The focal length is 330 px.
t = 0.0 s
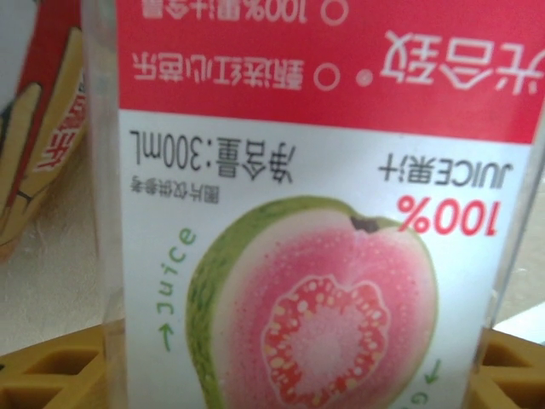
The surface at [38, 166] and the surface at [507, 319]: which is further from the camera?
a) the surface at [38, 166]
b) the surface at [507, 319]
b) the surface at [507, 319]
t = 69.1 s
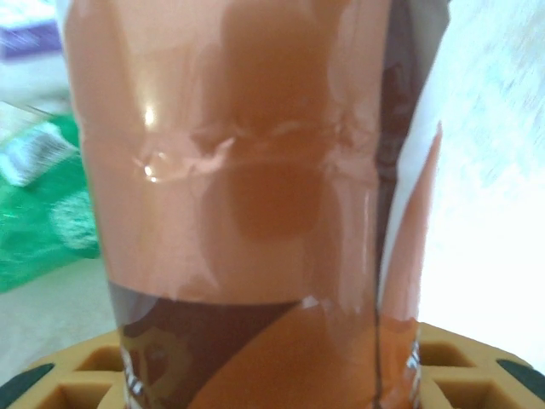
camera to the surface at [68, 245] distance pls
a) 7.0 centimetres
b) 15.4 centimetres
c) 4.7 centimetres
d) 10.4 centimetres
b) 15.4 centimetres
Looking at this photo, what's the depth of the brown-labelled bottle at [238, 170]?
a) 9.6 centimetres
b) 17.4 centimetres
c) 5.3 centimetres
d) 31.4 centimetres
c) 5.3 centimetres
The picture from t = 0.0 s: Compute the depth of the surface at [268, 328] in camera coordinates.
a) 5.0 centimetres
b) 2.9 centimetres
a) 5.0 centimetres
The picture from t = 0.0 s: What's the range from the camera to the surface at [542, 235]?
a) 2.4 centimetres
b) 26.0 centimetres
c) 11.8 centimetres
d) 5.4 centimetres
c) 11.8 centimetres
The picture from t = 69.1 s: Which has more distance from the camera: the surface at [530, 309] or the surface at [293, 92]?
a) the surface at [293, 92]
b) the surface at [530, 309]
b) the surface at [530, 309]
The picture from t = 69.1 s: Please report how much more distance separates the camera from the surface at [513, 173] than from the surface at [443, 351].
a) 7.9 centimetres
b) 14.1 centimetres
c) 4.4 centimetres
a) 7.9 centimetres
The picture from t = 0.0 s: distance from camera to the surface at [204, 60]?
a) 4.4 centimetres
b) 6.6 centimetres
a) 4.4 centimetres
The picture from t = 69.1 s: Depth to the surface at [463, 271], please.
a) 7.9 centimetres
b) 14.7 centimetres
b) 14.7 centimetres
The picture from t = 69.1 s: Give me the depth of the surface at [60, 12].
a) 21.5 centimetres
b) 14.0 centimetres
b) 14.0 centimetres
